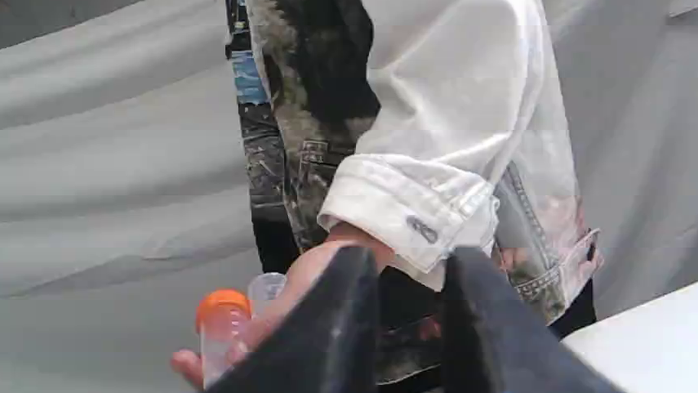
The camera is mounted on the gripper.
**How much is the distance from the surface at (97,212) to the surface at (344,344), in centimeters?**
96.9 cm

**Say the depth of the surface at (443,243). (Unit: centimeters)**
44.6 cm

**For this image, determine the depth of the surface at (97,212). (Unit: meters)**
1.000 m

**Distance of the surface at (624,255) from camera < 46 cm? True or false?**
false

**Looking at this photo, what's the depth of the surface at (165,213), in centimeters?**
99.7 cm

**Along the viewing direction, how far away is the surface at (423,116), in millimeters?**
477 mm

